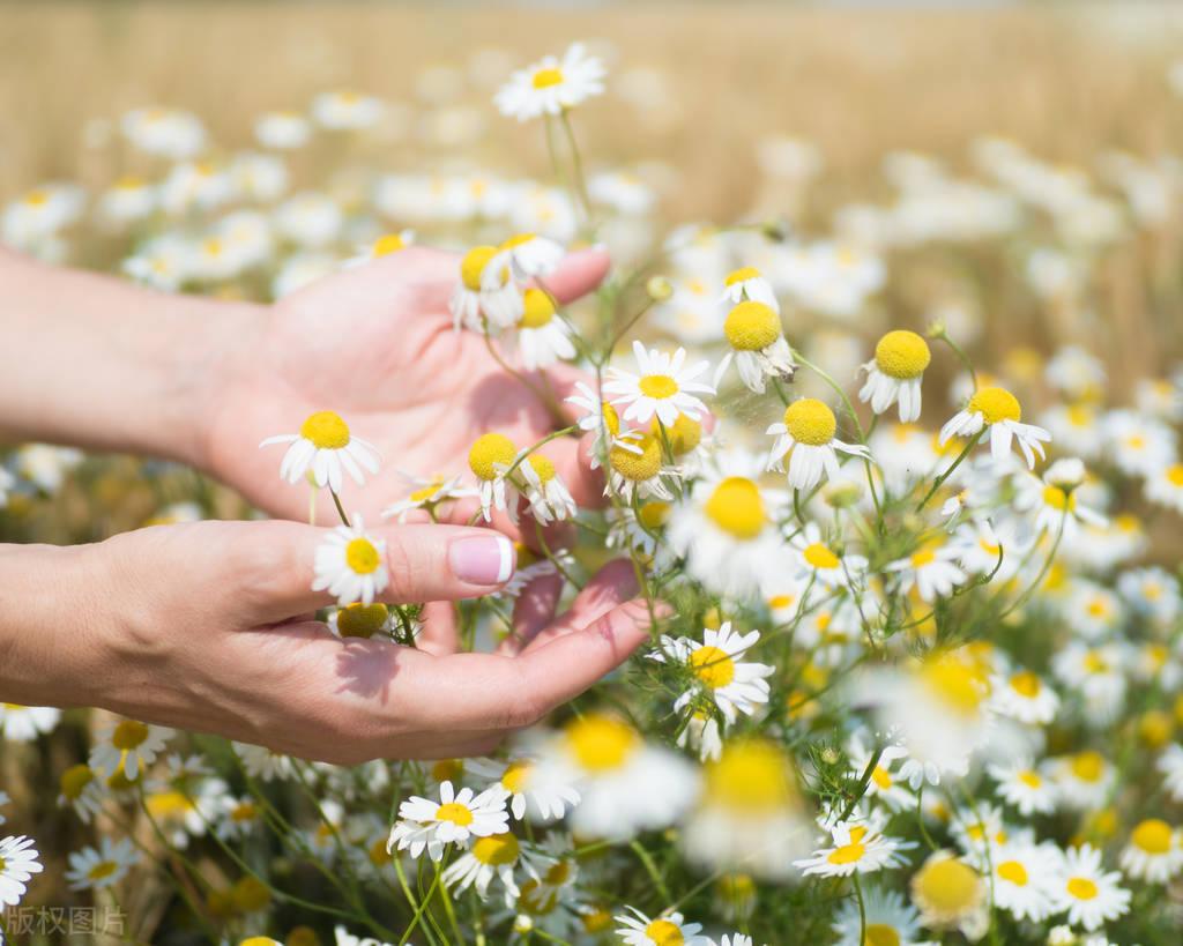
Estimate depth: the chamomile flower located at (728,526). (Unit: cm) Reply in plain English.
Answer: Close to 38.1cm.
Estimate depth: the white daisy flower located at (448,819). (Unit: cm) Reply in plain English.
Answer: Close to 41.6cm.
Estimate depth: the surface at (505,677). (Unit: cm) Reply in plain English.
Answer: Close to 42.5cm.
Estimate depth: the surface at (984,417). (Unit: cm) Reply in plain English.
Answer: Close to 44.1cm.
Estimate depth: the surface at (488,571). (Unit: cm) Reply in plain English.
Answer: Close to 41.4cm.
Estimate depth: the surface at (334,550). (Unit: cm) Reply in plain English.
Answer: Close to 39.2cm.
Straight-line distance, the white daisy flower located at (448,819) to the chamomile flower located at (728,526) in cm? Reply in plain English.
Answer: Estimated: 10.8cm.
